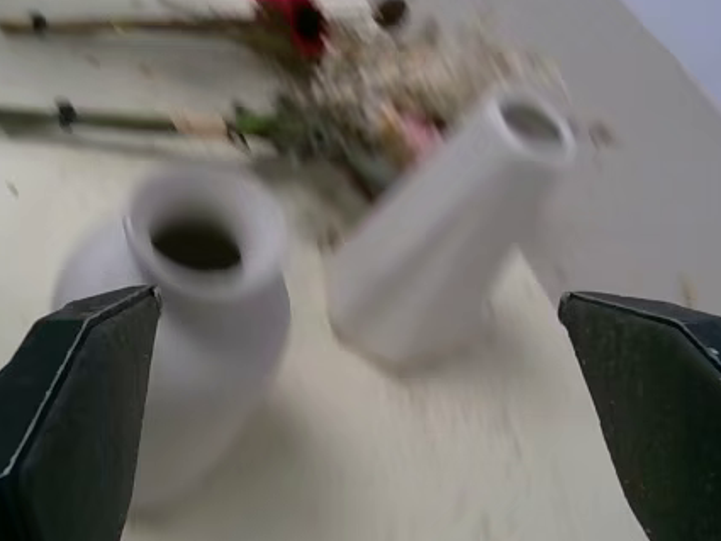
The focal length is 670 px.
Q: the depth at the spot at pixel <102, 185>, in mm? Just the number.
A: 340
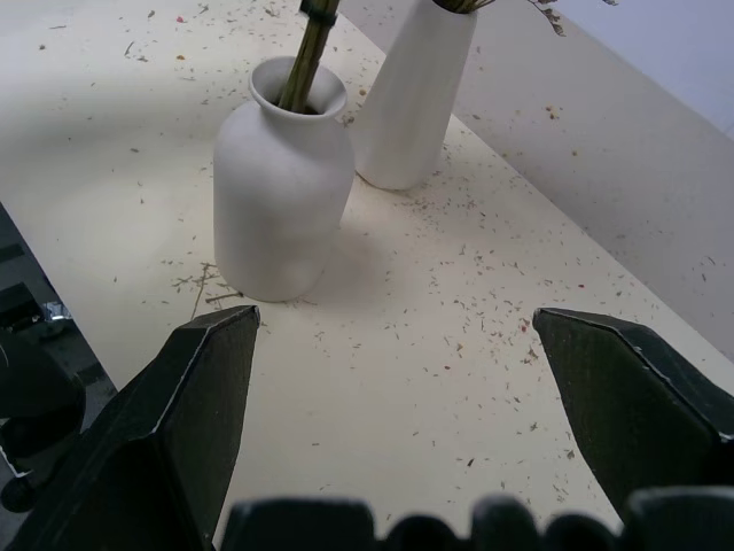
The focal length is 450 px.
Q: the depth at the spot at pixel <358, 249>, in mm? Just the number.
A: 343
